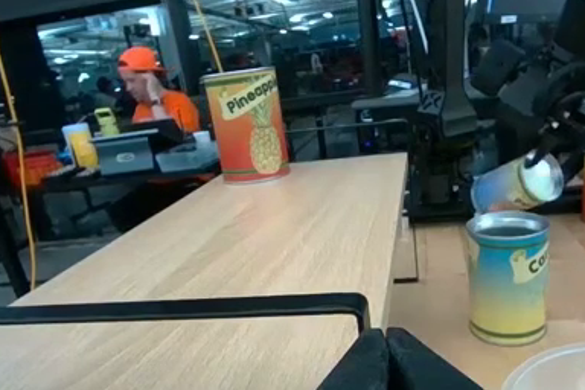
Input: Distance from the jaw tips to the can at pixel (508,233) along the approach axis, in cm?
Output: 28.7 cm
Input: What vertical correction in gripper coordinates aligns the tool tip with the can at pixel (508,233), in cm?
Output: Down by 6.1 cm
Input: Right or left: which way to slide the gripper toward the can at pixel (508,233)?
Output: Right
